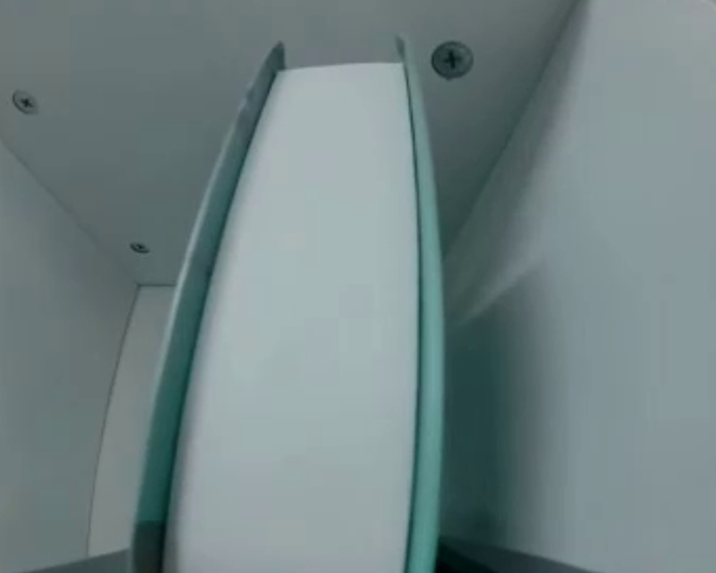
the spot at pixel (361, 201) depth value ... 8.3 centimetres
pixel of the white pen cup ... not in frame
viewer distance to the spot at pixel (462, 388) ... 14.8 centimetres
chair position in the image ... not in the image
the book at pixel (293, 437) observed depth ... 5.4 centimetres
